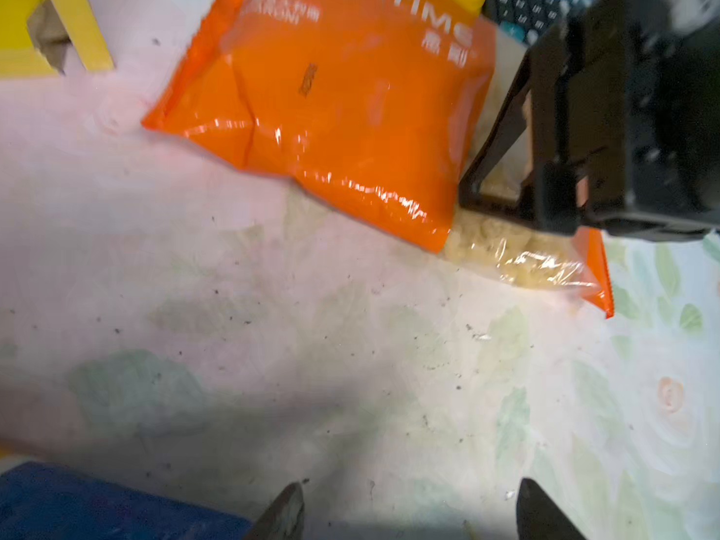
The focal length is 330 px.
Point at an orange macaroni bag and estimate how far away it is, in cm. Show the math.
Pixel: (331, 82)
Edges: (203, 21), (471, 136)
Apparent span = sqrt((471 - 203)**2 + (136 - 21)**2) = 292 px
True span ~ 14.4 cm
Depth = focal length * true span / apparent span = 330 * 14.4 / 292 = 16.3 cm
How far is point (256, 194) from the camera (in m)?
0.173
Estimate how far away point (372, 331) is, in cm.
17.1
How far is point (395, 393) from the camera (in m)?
0.166
